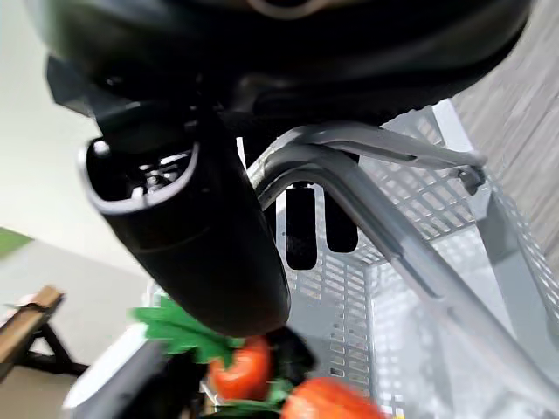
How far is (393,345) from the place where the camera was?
33.1 centimetres

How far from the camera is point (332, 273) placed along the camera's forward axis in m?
0.39

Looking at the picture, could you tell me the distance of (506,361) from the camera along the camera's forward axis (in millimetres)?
83

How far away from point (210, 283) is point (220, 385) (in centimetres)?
12.7

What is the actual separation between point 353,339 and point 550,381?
0.898ft

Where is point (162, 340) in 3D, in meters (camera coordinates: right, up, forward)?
(-0.063, -0.067, 0.143)

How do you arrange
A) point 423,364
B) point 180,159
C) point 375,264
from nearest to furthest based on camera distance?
1. point 180,159
2. point 423,364
3. point 375,264

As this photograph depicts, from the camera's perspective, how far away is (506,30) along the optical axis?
0.157 feet

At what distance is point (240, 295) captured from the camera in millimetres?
67

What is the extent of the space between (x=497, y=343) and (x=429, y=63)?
0.09 meters

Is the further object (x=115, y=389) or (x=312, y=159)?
(x=115, y=389)

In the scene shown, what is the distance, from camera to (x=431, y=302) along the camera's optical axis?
8.5 centimetres

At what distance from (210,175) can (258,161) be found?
3.8 centimetres

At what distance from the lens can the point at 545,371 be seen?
140 millimetres

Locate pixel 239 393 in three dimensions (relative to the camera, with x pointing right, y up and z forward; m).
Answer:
(-0.023, -0.103, 0.154)

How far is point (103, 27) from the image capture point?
0.04 m

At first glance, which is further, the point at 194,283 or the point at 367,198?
the point at 367,198

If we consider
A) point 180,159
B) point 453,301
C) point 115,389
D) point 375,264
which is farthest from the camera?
point 375,264

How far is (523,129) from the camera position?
29.84 inches

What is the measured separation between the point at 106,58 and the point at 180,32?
0.01 meters

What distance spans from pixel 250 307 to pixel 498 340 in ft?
0.25

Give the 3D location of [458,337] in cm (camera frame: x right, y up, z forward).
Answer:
(5.7, -3.8, 8.4)
